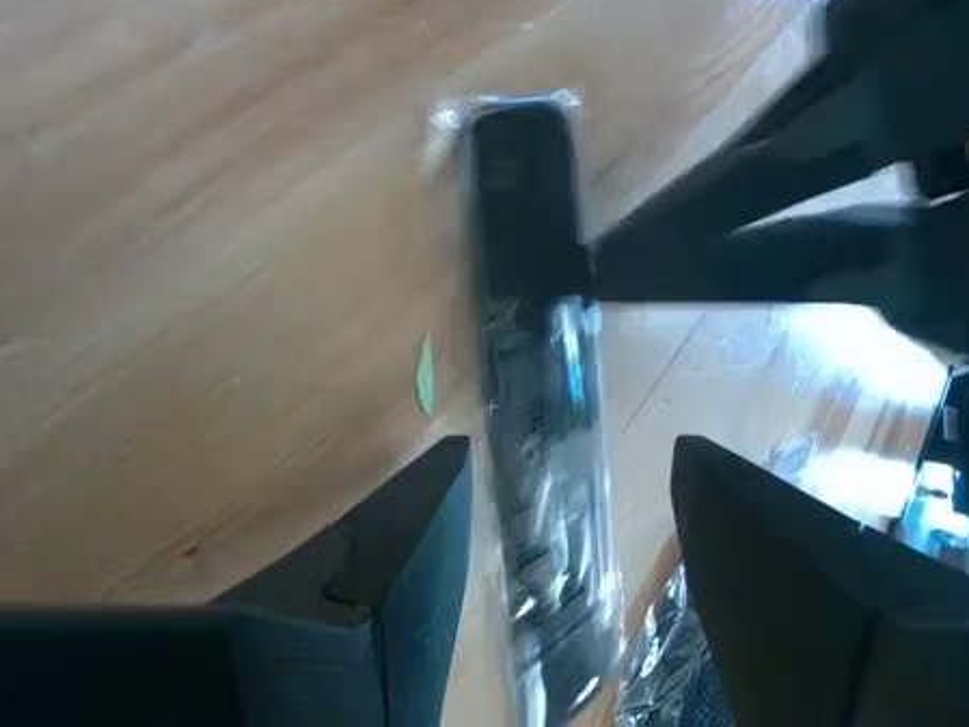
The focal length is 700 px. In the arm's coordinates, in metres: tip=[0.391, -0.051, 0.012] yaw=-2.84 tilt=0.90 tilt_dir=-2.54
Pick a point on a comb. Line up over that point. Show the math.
Comb: at (527, 382)
Where the gripper would land: (483, 445)
Gap right in the image ≈ 0.012 m
Gap up in the image ≈ 0.010 m
Image right, in the arm's axes = (cos(yaw), sin(yaw)) = (cos(-2.84), sin(-2.84)) = (-0.955, -0.297)
Image up, in the arm's axes = (-sin(yaw), cos(yaw)) = (0.297, -0.955)
Move = gap right × image right + gap up × image up = 0.012 × (-0.955, -0.297) + 0.010 × (0.297, -0.955) = (-0.008, -0.013) m
Goal = tip + move = (0.391, -0.051) + (-0.008, -0.013) = (0.383, -0.064) m
Distance to move = √((-0.008)² + (-0.013)²) = 0.015 m
Lined up before the move (within 0.02 m)? 0.015 < 0.02, so yes
